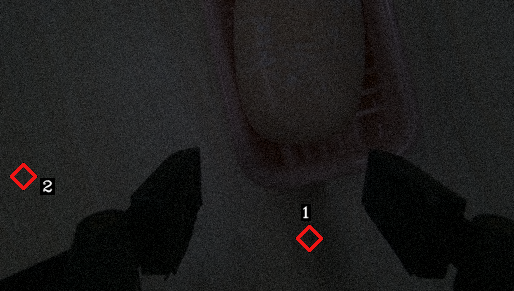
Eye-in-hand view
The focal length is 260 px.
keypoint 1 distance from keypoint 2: 7.3 inches
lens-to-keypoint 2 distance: 6.6 inches
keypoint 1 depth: 6.0 inches
